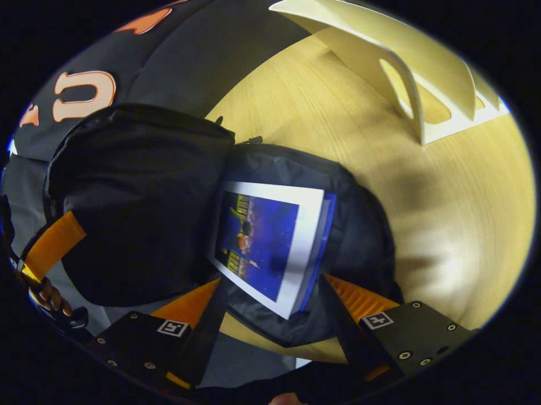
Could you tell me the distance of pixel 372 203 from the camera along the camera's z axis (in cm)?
16.2

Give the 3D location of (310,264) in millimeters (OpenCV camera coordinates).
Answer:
(39, 68, 167)

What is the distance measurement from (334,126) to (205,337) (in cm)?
27.4

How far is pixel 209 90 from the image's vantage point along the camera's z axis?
472mm

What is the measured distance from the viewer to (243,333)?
0.272m

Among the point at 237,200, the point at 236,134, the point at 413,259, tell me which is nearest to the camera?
the point at 413,259

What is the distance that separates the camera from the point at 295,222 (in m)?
0.180

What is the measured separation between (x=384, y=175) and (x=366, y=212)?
51 mm

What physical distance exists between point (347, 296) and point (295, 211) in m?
0.106

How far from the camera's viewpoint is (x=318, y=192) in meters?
0.166

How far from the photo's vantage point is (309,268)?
0.168m

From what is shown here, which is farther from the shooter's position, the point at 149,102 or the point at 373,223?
the point at 149,102

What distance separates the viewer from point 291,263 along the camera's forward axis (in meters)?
0.178

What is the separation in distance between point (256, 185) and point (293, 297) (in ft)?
0.512

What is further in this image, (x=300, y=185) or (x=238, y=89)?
(x=238, y=89)

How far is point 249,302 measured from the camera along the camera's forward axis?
232 mm

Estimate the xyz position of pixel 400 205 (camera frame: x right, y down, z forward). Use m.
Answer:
(0.126, 0.002, 0.144)
